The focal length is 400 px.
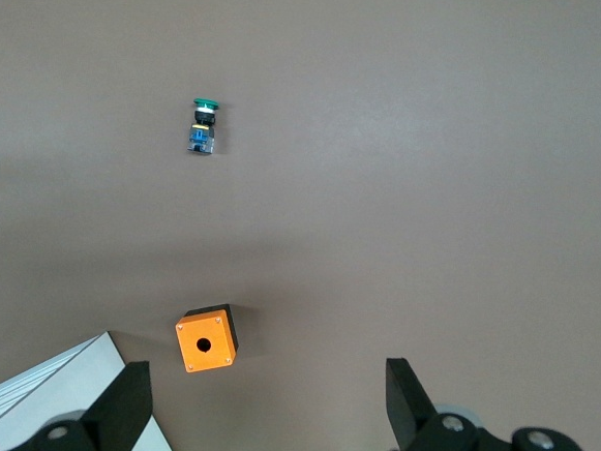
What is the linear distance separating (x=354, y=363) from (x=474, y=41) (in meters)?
0.541

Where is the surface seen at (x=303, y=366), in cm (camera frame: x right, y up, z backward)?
(0.5, -23.6, -67.0)

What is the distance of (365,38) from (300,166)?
0.216 meters

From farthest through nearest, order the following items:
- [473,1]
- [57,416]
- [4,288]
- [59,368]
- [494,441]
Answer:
[4,288]
[473,1]
[59,368]
[57,416]
[494,441]

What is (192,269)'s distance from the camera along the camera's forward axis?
0.651 meters

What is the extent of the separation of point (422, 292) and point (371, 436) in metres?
0.265

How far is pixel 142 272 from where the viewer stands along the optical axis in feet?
2.142

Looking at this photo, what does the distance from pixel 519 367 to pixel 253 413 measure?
1.480 feet

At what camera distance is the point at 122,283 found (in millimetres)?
656

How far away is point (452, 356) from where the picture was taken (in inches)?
26.15

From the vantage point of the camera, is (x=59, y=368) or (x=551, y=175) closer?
(x=59, y=368)

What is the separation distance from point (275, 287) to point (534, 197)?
43.4 centimetres

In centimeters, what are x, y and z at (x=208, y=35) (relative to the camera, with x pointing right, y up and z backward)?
(-14.1, 29.1, -60.4)

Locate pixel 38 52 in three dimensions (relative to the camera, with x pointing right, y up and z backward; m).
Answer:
(-0.408, 0.270, -0.610)

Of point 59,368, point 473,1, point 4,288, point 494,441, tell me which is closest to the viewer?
point 494,441

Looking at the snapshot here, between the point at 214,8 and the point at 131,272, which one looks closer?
the point at 214,8

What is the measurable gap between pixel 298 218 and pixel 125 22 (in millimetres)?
403

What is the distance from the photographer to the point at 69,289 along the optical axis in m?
0.658

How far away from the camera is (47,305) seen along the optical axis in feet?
2.170

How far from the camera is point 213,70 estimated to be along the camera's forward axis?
2.006 feet

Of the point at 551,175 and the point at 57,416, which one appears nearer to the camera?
the point at 57,416

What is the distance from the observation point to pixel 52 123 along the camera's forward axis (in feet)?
2.046

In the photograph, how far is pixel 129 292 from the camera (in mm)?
657
